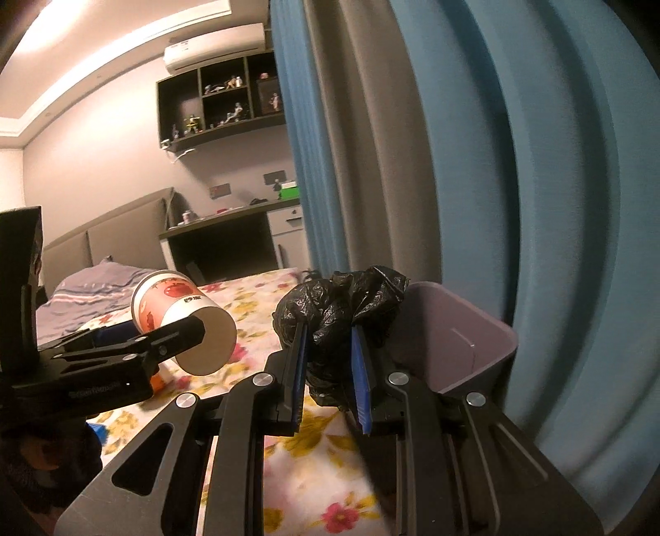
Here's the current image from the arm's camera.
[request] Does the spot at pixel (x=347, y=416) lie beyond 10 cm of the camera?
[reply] yes
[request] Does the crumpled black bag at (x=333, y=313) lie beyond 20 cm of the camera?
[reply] no
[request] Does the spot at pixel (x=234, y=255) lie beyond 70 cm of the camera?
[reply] yes
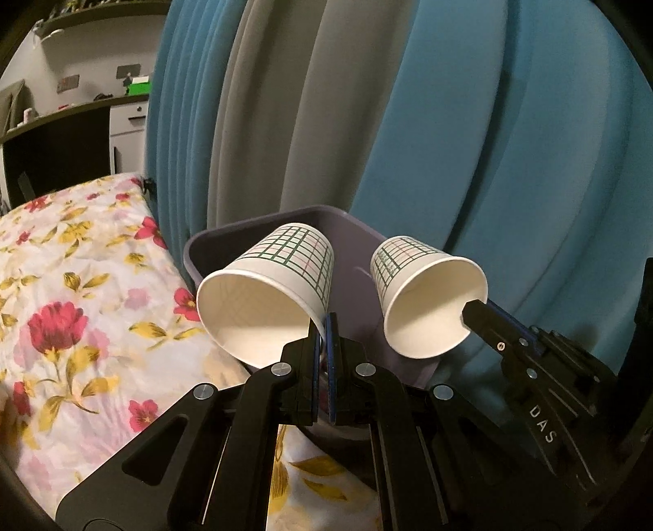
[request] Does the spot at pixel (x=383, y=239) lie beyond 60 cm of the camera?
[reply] no
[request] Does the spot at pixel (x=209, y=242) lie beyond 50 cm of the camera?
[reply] no
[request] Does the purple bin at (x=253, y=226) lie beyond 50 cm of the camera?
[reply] no
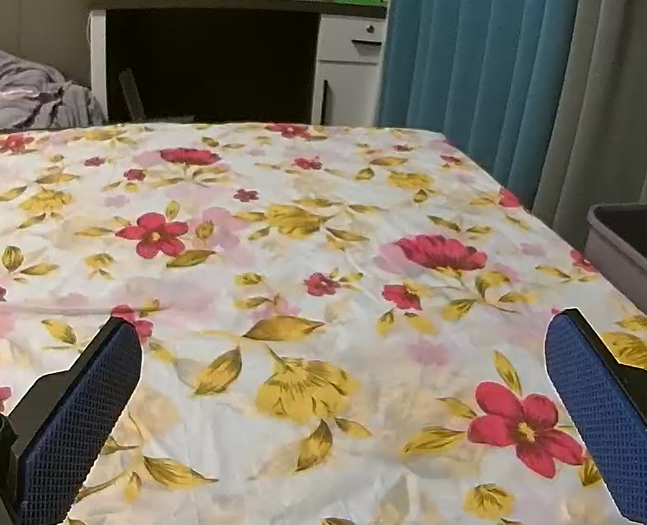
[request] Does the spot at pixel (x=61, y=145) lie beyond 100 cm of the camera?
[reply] no
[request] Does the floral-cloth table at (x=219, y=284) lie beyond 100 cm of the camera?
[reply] no
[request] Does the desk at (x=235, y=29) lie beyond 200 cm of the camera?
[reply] no
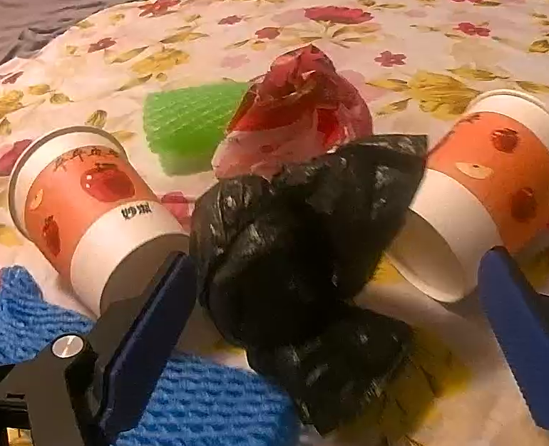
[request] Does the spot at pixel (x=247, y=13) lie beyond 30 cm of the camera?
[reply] yes
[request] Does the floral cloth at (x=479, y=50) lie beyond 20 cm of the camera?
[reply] yes
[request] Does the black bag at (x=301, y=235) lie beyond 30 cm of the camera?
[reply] no
